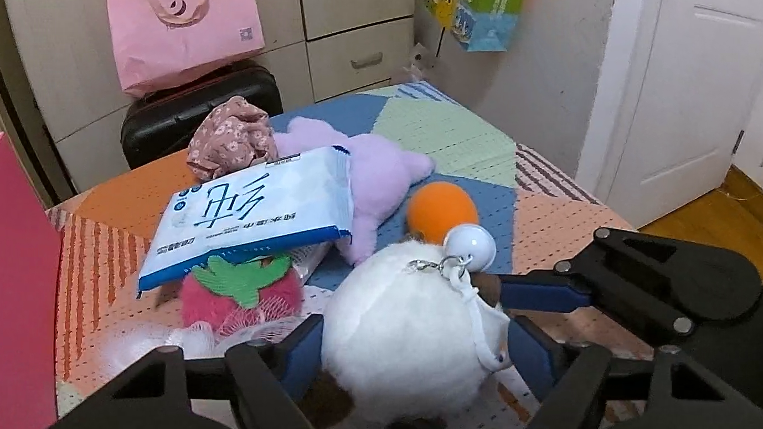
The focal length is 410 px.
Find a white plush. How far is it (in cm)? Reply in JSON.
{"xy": [399, 345], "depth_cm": 13.1}
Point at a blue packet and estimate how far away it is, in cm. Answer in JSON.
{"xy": [288, 203], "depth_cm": 20.1}
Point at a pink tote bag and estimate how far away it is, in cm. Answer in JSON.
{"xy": [184, 18], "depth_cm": 65.4}
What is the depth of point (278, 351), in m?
0.11
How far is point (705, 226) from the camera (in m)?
1.18
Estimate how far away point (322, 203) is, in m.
0.20
